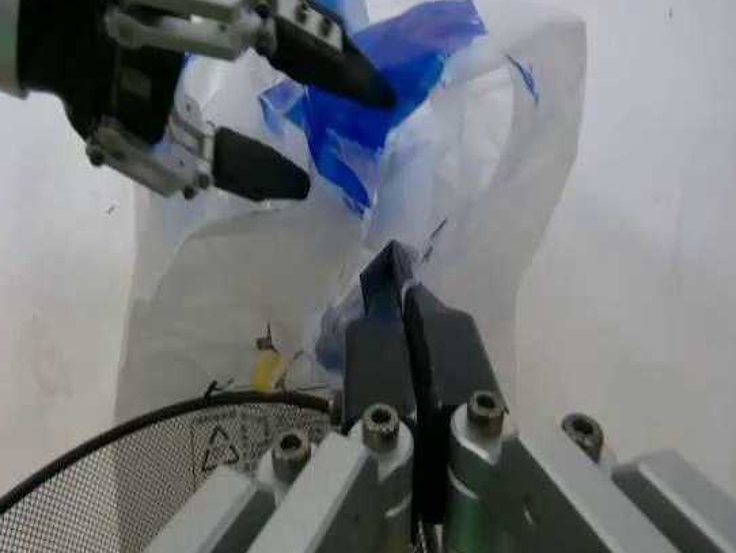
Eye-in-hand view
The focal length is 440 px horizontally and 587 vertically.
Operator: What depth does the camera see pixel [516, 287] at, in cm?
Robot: 44.5 centimetres, roughly.
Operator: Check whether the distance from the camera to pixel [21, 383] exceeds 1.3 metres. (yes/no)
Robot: no
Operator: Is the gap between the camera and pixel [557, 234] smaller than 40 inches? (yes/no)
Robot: yes
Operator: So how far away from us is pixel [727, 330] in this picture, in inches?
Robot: Looks like 17.8 inches.
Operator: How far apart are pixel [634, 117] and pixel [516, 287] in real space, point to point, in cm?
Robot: It comes to 16.0 centimetres.
